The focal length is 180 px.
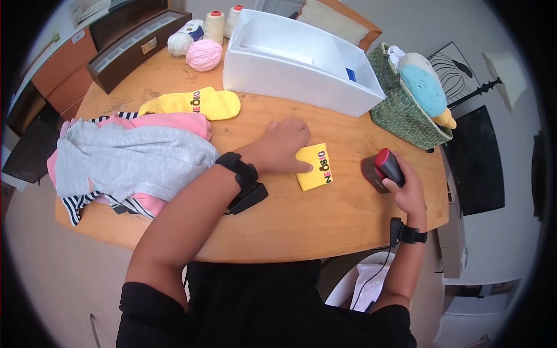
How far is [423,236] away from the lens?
272mm

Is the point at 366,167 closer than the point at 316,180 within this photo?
No

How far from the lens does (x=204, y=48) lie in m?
0.283

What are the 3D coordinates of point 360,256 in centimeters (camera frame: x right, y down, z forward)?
(47.5, 44.8, 82.7)

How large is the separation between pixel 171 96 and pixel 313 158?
1.039ft

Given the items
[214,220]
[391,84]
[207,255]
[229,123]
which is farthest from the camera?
[391,84]

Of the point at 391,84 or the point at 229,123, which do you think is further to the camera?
the point at 391,84

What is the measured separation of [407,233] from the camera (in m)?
0.305

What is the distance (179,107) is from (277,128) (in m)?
0.198

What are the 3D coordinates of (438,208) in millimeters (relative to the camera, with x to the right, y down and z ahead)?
(745, 149, 543)

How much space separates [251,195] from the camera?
29.1 centimetres

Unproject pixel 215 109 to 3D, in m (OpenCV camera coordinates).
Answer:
(-0.117, -0.132, 0.326)

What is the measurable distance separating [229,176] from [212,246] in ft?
0.436

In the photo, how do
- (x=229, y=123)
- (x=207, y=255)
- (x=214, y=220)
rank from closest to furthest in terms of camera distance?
(x=214, y=220)
(x=207, y=255)
(x=229, y=123)

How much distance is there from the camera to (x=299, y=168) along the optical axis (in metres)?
0.325

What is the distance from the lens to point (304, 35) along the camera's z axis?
38.4 centimetres

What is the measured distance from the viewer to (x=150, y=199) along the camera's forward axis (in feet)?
0.680

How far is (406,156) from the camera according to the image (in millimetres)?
522

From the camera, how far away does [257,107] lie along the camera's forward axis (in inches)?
14.44

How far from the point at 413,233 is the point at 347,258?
0.636 metres

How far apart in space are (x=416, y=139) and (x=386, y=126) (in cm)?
16.4

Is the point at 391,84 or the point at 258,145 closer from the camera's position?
the point at 258,145

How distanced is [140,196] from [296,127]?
297 mm
